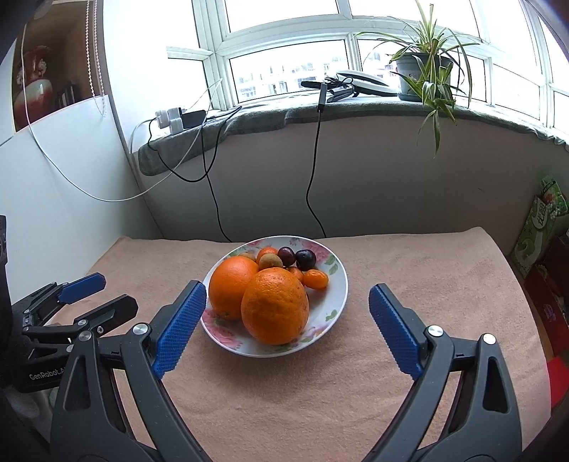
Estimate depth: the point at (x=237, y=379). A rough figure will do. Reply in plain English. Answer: 18 centimeters from the camera.
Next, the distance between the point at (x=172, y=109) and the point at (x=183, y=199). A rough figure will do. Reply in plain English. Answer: Straight line: 24 centimeters.
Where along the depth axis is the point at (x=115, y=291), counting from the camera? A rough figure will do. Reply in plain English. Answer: Its depth is about 31 centimeters.
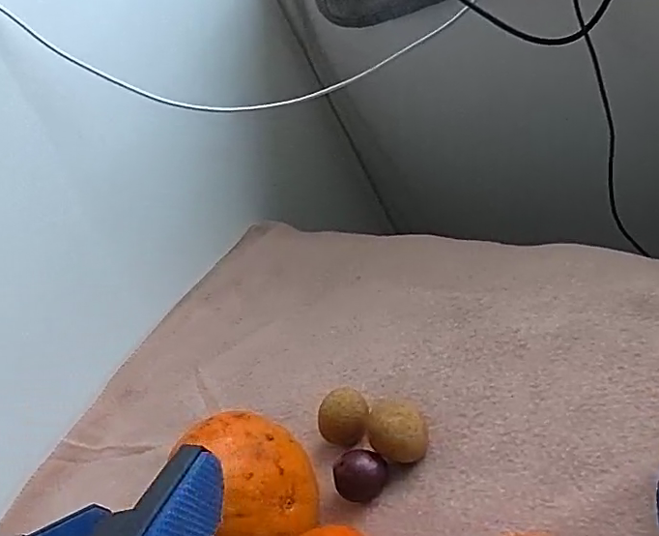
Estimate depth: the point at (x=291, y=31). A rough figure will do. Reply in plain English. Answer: 52 centimeters from the camera.
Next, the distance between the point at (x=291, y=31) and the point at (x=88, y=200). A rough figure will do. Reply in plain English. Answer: Straight line: 24 centimeters.
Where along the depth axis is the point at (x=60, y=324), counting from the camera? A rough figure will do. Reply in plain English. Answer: Its depth is about 39 centimeters.
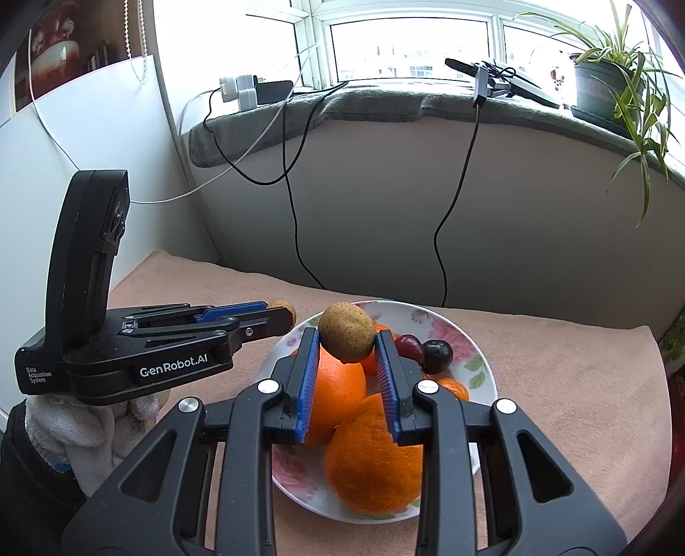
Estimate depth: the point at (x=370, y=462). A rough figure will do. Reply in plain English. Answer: 9 centimeters from the camera.
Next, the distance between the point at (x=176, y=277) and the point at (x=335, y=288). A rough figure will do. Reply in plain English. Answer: Straight line: 28 centimeters.
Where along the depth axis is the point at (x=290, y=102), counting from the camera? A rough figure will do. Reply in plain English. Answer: Its depth is about 31 centimeters.
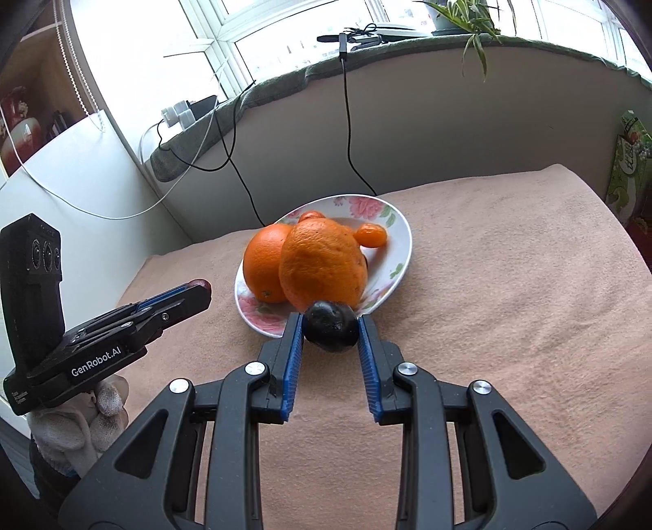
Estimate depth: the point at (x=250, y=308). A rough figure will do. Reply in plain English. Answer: 22 centimeters from the camera.
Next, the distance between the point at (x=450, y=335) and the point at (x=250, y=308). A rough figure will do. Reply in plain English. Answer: Straight line: 17 centimeters.
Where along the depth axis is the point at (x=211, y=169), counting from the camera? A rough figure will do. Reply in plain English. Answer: Its depth is about 46 centimeters.
